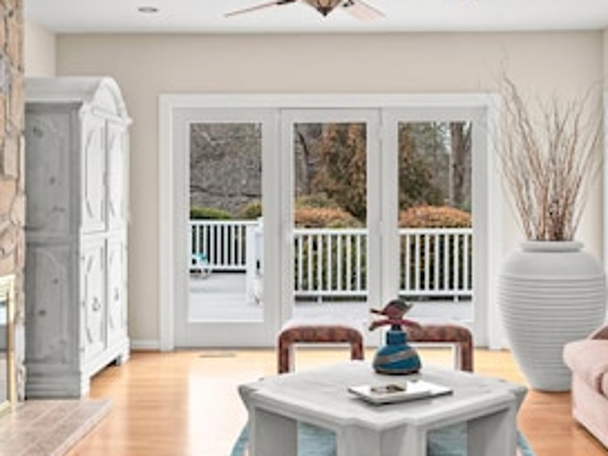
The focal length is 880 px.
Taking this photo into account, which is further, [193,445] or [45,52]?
[45,52]

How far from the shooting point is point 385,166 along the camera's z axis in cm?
697

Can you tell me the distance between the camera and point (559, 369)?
17.9 ft

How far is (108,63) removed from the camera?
7.03 meters

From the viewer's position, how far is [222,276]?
713 cm

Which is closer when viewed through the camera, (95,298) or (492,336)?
(95,298)

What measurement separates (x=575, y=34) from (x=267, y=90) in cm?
246

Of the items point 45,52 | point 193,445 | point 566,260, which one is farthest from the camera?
point 45,52

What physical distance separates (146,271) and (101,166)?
1348 millimetres

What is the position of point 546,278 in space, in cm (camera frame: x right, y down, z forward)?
(151, 31, 540)

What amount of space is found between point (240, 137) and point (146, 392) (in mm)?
2315

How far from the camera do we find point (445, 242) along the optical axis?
276 inches

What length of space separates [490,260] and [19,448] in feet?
13.1

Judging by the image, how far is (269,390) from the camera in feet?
12.2

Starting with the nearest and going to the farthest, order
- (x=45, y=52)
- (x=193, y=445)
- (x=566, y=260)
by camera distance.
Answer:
(x=193, y=445), (x=566, y=260), (x=45, y=52)

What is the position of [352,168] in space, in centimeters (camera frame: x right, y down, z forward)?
(39, -47, 701)

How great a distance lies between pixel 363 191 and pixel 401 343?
3.17m

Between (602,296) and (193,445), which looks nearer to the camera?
(193,445)

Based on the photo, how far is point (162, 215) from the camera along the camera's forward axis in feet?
23.0

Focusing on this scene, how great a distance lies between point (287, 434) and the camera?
12.8 ft

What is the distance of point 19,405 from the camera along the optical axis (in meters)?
5.06

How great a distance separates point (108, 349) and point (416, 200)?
8.69ft

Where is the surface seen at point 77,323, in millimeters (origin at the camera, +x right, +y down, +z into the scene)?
(-1395, 588, 5435)
